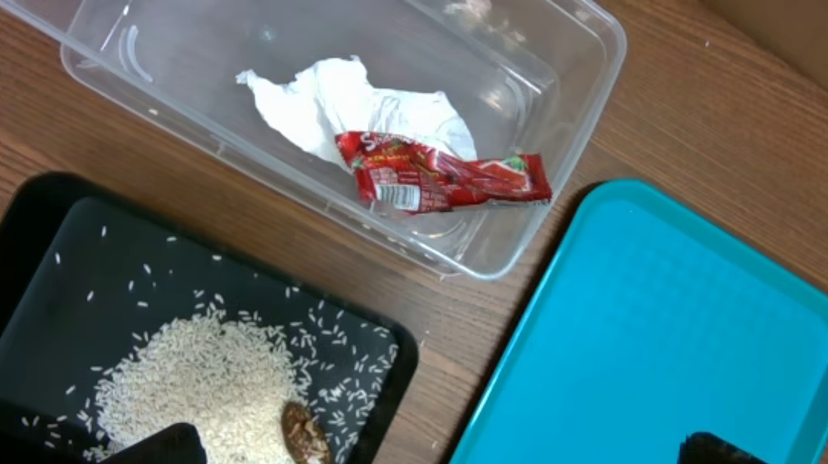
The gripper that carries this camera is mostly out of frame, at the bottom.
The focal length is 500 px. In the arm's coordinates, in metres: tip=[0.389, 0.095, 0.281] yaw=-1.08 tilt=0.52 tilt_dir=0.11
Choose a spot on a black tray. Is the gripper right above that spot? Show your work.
Black tray: pixel (32, 333)
Spot straight below the gripper: (362, 329)
Gap right in the picture ≈ -0.218 m
Gap up in the picture ≈ -0.001 m
Picture right, in the arm's axes = (cos(yaw), sin(yaw)) = (cos(-1.08), sin(-1.08)) = (0.471, -0.882)
Picture up, in the arm's axes = (-sin(yaw), cos(yaw)) = (0.882, 0.471)
Move = gap right × picture right + gap up × picture up = -0.218 × (0.471, -0.882) + (-0.001) × (0.882, 0.471) = (-0.104, 0.192) m
Target = tip + move = (0.389, 0.095) + (-0.104, 0.192) = (0.285, 0.287) m
Distance to move = √((-0.104)² + 0.192²) = 0.218 m
Lined up (within 0.02 m)? 0.218 ≥ 0.02, so no
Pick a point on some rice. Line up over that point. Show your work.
Rice: pixel (208, 379)
Spot straight below the gripper: (362, 329)
Gap right in the picture ≈ -0.107 m
Gap up in the picture ≈ -0.035 m
Picture right, in the arm's axes = (cos(yaw), sin(yaw)) = (cos(-1.08), sin(-1.08)) = (0.471, -0.882)
Picture up, in the arm's axes = (-sin(yaw), cos(yaw)) = (0.882, 0.471)
Move = gap right × picture right + gap up × picture up = -0.107 × (0.471, -0.882) + (-0.035) × (0.882, 0.471) = (-0.081, 0.078) m
Target = tip + move = (0.389, 0.095) + (-0.081, 0.078) = (0.308, 0.173) m
Distance to move = √((-0.081)² + 0.078²) = 0.112 m
Lined up before the move (within 0.02 m)? 0.112 ≥ 0.02, so no
